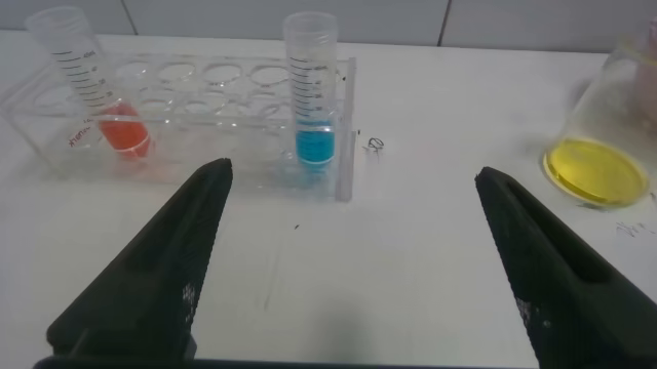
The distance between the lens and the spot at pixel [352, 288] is 0.210 meters.
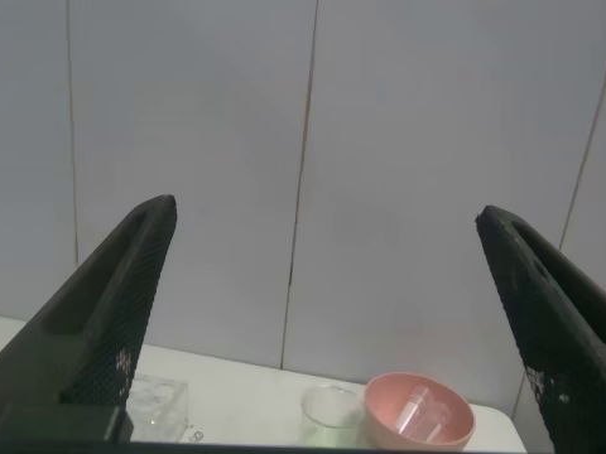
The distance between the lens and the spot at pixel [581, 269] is 0.620 meters.
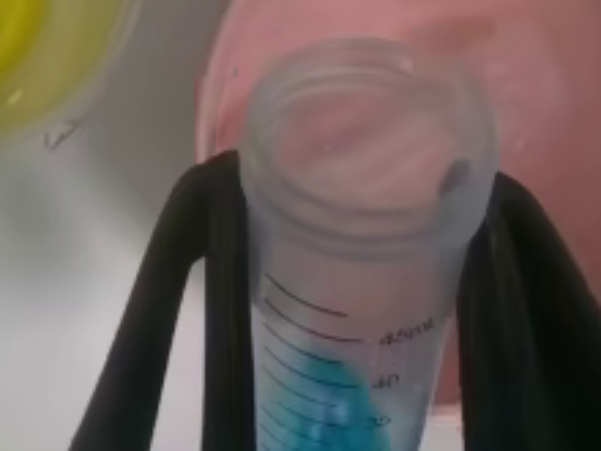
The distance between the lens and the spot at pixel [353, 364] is 0.120 meters.
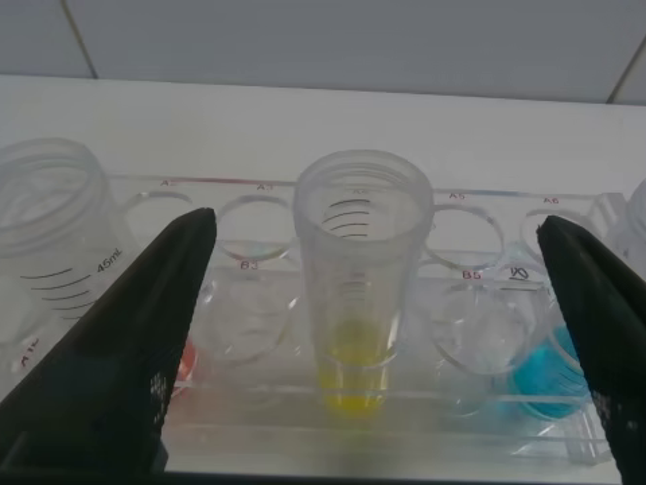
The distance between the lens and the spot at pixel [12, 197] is 0.098 meters.
